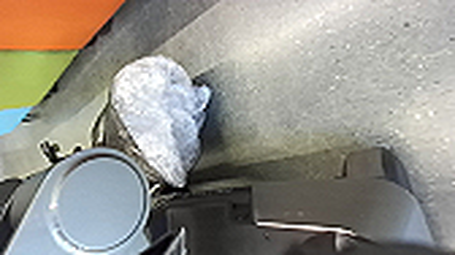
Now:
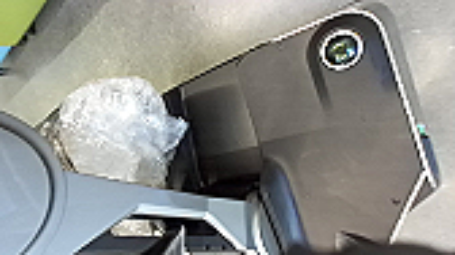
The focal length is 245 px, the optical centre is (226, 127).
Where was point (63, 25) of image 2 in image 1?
[80, 90]
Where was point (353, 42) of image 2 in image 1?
out of view
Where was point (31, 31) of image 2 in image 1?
[53, 90]
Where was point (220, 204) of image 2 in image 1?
out of view
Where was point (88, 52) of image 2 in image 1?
hidden
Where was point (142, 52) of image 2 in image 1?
hidden
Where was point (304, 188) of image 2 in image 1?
out of view
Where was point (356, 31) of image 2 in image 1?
out of view
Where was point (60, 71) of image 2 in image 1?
[76, 129]
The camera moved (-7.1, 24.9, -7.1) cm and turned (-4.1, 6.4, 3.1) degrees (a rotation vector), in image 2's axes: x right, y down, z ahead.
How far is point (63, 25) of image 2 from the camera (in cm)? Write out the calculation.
Same point in image 1: (80, 90)
Lens distortion: small
Corrected for the turn = (80, 90) rotated by (4.1, -6.4, -3.1) degrees = (35, 78)
Parallax in y = 78 - 25 = 53 px
Pixels from centre = 78 - 127 = -49 px
Depth = (focal length · move down - pixels from centre · move ahead) / parallax = (245 · 24.9 - (-49) · (-7.1)) / 53 = (6100.5 - 347.9) / 53 = 5752.6 / 53 = 108.5 cm
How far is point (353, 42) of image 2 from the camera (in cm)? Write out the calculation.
Same point in image 1: out of view, so can't triangulate
Depth ≈ 33.0 cm
